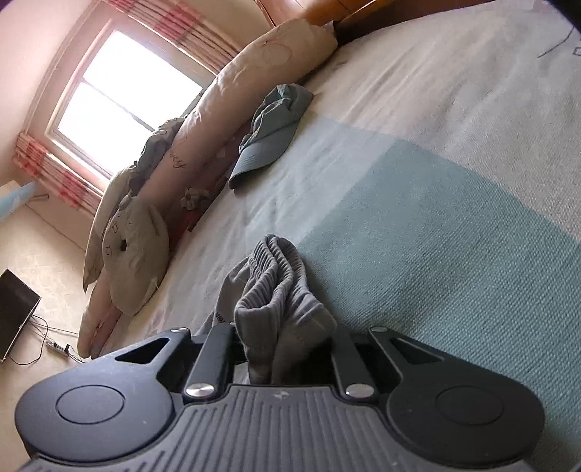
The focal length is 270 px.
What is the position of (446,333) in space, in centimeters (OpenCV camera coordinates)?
(5.9, 3.0, 8.0)

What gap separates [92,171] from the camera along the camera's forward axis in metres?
2.214

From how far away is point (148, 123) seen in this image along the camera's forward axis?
2.187 m

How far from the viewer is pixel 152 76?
1.953 metres

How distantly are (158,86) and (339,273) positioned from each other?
271.2 centimetres

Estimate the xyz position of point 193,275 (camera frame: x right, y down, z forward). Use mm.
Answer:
(-138, 41, 404)

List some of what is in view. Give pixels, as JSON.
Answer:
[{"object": "dark screen", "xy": [14, 320]}, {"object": "waistband", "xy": [275, 283]}]

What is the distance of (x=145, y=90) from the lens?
79.31 inches

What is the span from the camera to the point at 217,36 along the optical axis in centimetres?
167.4

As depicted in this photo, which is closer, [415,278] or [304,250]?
[415,278]

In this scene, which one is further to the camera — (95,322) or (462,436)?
(95,322)

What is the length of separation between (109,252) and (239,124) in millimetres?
569

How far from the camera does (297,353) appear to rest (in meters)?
0.091

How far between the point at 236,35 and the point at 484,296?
247.8cm

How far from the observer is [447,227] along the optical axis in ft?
0.339

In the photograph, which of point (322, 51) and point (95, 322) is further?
point (95, 322)

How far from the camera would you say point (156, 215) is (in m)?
0.700

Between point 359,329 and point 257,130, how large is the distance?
1.372 ft
